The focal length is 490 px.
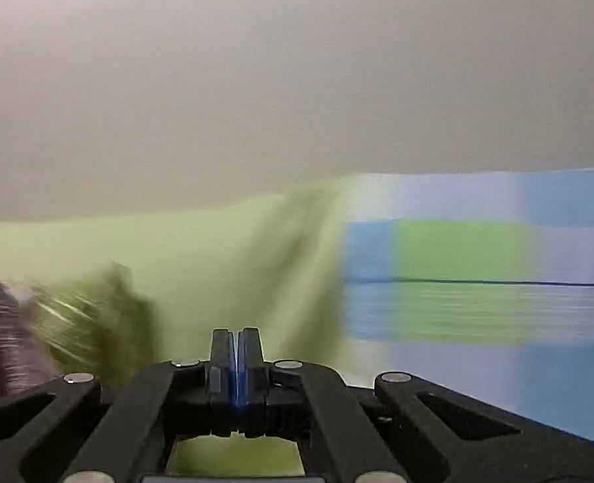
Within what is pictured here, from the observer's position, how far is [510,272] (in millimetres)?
572

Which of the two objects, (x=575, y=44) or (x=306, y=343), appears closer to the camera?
(x=306, y=343)

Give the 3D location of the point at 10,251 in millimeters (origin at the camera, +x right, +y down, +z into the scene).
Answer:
(-578, 22, 895)

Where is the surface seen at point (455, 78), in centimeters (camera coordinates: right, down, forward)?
(32.6, -32.2, 93.2)

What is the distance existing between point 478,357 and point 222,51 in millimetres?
868

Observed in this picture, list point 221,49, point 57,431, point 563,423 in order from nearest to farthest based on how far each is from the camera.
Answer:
point 57,431 → point 563,423 → point 221,49

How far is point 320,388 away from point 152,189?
1.15 metres

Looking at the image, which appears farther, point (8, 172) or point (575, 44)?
point (8, 172)

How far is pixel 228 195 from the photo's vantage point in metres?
1.11

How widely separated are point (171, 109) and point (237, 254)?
1.886 feet

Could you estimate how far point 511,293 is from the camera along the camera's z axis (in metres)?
0.57

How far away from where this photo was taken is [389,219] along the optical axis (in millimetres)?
631

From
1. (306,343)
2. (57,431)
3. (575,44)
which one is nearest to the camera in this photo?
(57,431)

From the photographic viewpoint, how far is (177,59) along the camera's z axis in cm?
112.6

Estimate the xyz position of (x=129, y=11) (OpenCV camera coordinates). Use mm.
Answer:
(-430, -611, 1162)

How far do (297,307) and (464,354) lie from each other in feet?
0.78

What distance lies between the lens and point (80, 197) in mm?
1255

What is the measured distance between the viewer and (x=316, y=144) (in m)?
1.04

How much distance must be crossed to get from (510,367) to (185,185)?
0.84 metres

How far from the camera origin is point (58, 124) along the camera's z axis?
4.147ft

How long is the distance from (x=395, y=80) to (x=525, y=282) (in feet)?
1.83

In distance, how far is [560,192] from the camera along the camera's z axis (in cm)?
59.5

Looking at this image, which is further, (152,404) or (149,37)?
(149,37)
